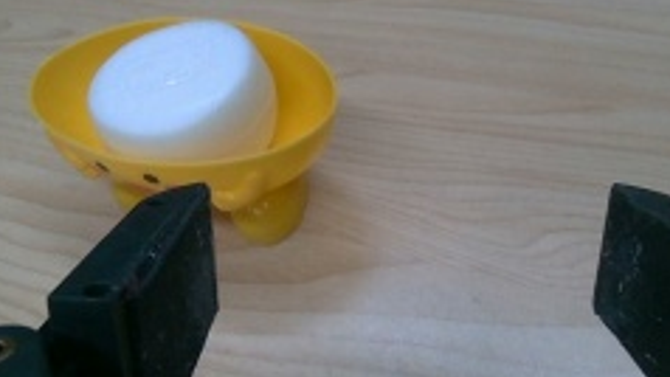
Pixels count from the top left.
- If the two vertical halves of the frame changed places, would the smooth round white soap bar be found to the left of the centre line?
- No.
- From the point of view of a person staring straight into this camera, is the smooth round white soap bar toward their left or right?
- Right.
